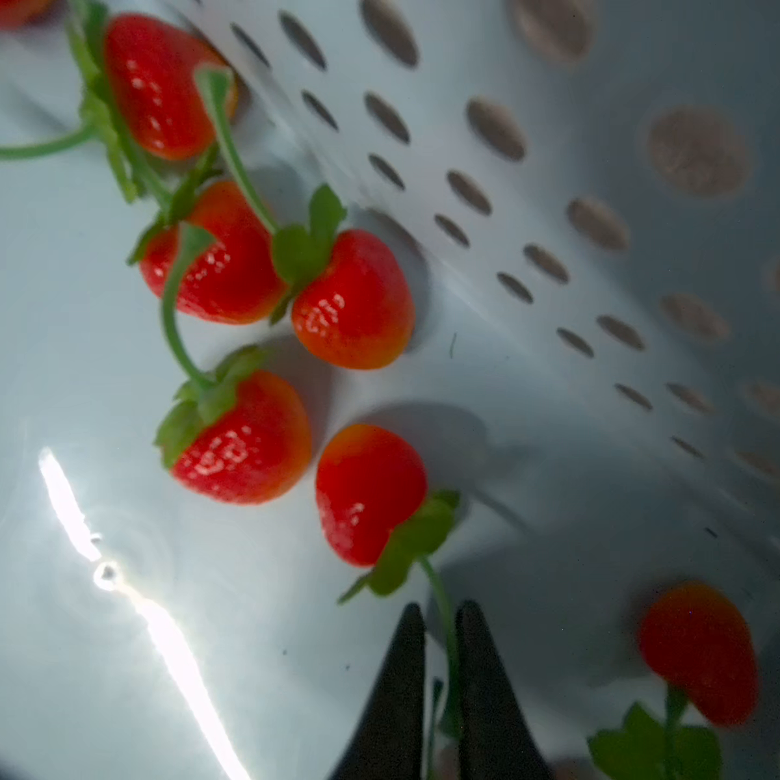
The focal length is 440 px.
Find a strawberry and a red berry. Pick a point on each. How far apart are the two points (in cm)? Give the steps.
Strawberry: at (154, 55), depth ≈ 7.8 cm
Red berry: at (370, 469), depth ≈ 8.7 cm
Difference across the image ≈ 7.9 cm
Depth difference = 8.7 - 7.8 = 0.9 cm
Straight-line distance = √(difference across the image² + depth difference²) = √(7.9² + 0.9²) = 8.0 cm
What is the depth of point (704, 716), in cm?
9.6
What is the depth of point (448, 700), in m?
0.093
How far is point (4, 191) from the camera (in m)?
0.091
